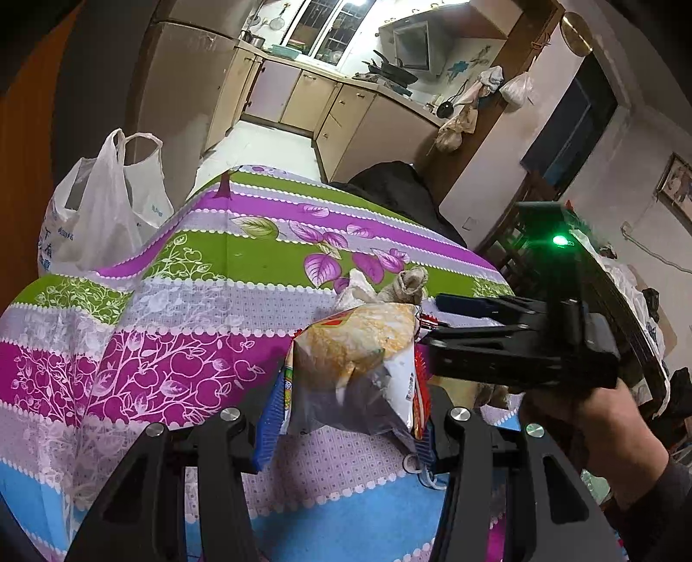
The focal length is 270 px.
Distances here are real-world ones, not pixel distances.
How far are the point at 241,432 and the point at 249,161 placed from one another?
6.181ft

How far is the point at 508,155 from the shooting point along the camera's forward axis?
120.8 cm

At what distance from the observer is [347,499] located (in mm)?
127

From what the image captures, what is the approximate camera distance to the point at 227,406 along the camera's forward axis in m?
0.138

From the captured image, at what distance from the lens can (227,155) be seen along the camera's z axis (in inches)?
60.14

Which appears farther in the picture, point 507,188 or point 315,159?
point 315,159

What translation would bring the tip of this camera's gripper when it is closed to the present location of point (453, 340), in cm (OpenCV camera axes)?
(6.1, -1.0, 0.9)

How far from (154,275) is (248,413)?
0.523 feet

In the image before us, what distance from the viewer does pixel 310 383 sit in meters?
0.103

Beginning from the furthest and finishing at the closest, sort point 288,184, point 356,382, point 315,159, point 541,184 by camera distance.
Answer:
point 315,159 > point 541,184 > point 288,184 > point 356,382

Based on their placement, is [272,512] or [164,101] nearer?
[272,512]

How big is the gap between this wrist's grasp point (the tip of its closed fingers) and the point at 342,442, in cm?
6.5

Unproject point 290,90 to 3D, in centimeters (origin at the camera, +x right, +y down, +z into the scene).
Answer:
(-56.5, -212.6, 211.1)

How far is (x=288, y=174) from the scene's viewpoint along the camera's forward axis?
0.387 metres

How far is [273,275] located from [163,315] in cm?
10.2

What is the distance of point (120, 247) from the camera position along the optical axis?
0.344m

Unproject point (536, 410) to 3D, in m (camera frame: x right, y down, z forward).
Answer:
(0.107, 0.064, 0.109)

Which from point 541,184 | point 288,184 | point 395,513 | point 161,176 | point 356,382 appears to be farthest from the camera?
point 541,184

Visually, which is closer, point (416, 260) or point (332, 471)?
point (332, 471)

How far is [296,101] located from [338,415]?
118.82 inches

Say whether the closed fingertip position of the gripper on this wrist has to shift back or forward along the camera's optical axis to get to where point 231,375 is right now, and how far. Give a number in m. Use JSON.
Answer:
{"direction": "forward", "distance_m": 0.022}

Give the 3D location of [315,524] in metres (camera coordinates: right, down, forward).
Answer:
(-0.017, 0.130, 0.109)

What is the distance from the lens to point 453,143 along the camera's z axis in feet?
3.940

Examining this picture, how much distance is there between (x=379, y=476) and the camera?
5.74 inches

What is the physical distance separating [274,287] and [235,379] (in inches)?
3.53

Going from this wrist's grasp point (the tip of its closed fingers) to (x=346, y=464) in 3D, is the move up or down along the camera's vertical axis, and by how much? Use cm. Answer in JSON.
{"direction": "down", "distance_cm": 7.2}

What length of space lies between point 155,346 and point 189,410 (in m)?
0.049
